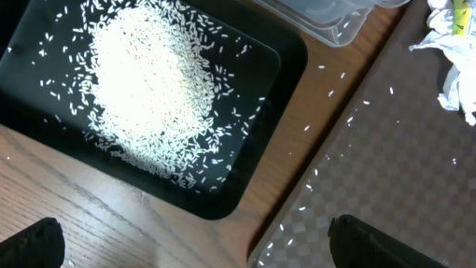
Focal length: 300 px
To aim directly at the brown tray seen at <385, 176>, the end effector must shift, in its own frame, down.
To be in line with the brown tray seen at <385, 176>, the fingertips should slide 20 cm right.
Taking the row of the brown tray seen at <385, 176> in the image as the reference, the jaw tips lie below it.
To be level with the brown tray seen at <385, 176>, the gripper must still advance 19 cm.
